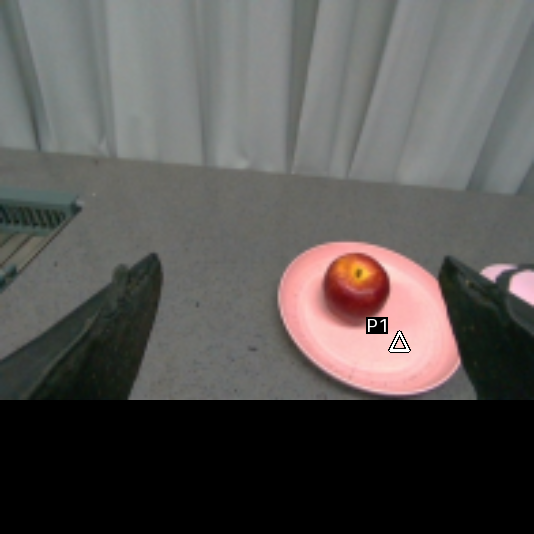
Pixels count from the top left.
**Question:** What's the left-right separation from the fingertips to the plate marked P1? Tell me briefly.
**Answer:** Roughly 15.2 cm right.

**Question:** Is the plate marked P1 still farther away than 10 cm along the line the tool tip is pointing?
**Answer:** yes

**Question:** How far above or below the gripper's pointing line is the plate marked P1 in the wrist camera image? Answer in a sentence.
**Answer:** Moving 27.8 cm down aligns it.

